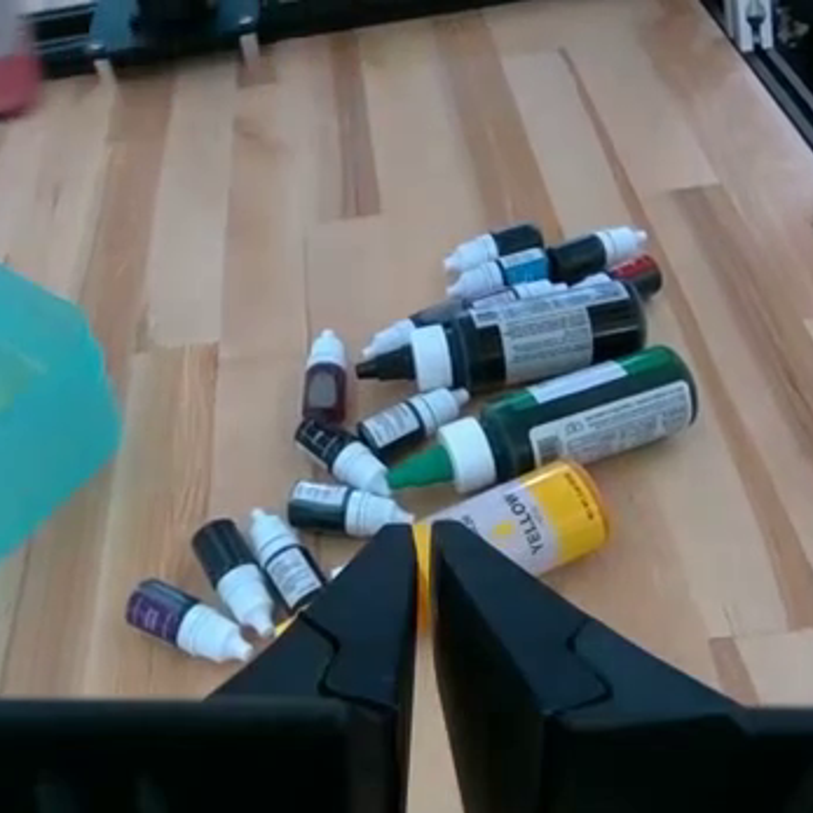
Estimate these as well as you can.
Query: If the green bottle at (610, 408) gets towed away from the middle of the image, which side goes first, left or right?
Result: right
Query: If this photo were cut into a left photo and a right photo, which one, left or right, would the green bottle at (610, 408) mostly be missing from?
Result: left
